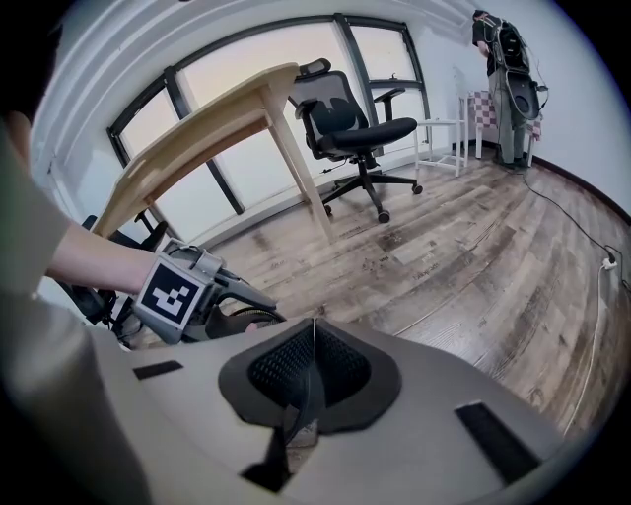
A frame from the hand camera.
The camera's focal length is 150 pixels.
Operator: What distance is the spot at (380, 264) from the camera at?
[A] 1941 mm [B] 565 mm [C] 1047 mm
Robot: B
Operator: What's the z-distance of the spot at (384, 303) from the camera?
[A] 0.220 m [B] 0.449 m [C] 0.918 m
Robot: B
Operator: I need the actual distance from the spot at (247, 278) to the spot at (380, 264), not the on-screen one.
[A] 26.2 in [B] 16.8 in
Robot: A
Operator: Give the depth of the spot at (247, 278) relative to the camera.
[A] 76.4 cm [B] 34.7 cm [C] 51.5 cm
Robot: A
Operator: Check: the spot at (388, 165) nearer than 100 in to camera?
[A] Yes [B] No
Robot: A
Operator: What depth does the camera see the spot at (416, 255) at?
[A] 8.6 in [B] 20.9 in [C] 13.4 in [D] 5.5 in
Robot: B
